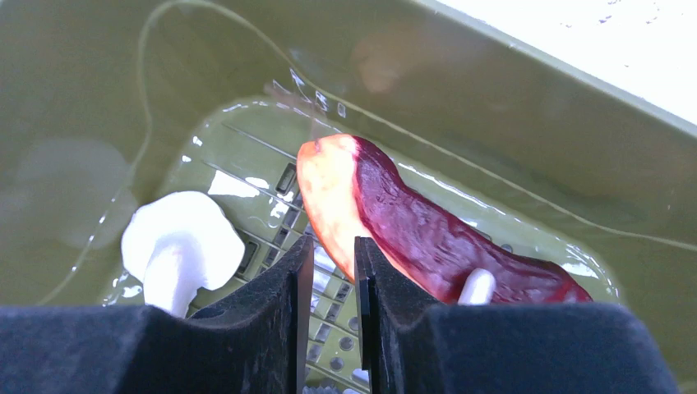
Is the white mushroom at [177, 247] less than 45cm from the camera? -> Yep.
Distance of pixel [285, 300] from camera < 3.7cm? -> Nope.
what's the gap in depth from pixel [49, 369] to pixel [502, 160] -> 17.6cm.
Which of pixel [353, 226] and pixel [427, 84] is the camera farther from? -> Pixel [353, 226].
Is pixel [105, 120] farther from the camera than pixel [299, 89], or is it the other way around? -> Pixel [299, 89].
